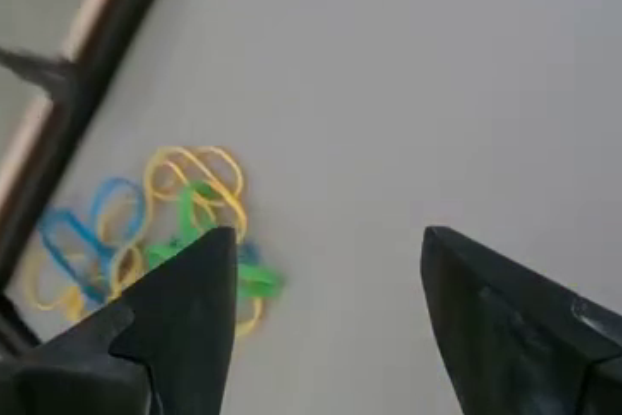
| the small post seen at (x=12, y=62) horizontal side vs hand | left |
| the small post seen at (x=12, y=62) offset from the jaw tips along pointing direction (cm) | 23.9 |
